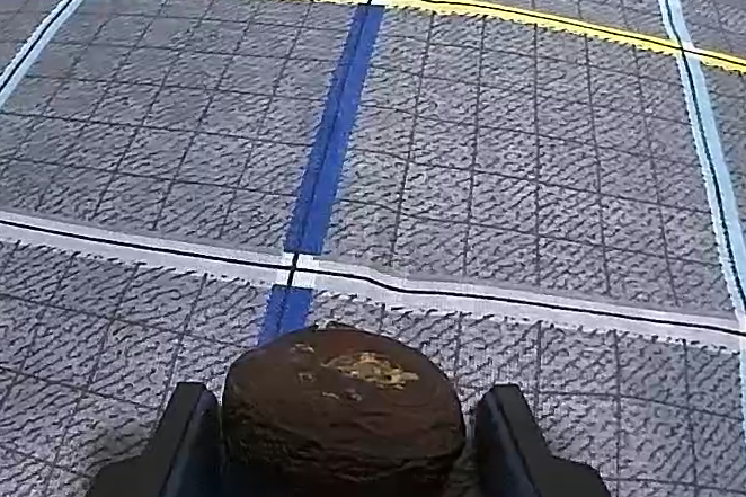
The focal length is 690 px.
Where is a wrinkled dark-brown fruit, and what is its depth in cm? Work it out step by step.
Location: (345, 434)
Opposite edges: (251, 350), (441, 484)
Size in pixels = sqrt((441 - 251)^2 + (484 - 350)^2) = 232 px
Actual size ≈ 3.7 cm
Depth = focal length * actual size / size in pixels = 690 * 3.7 / 232 = 11.0 cm
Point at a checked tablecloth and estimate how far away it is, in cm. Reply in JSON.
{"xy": [463, 96], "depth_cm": 18.4}
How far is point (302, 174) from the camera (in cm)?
16.5
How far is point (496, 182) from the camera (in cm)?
16.4
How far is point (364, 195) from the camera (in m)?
0.161
